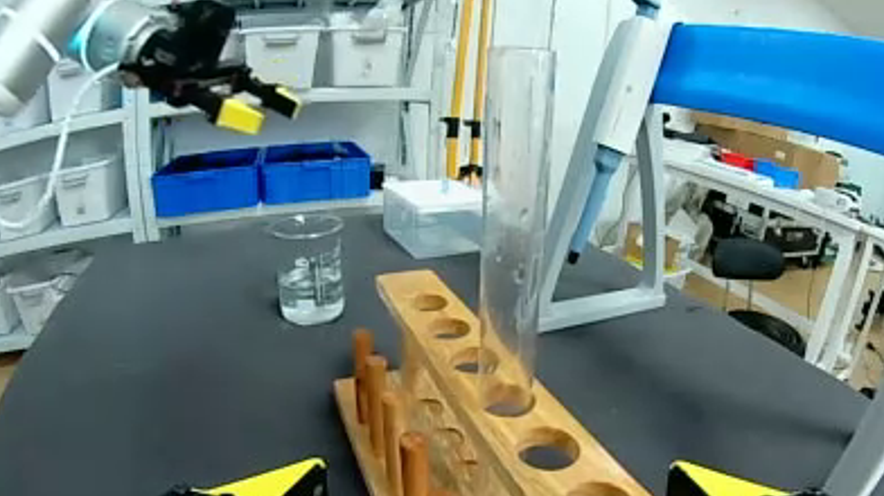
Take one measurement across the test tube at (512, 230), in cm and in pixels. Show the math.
True span ≈ 2.0 cm
Edges: (484, 229), (545, 232)
Apparent span = √((545 − 484)² + (232 − 229)²) = 61 px
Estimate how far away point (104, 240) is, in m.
1.504
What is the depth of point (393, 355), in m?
0.362
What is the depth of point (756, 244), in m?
1.444
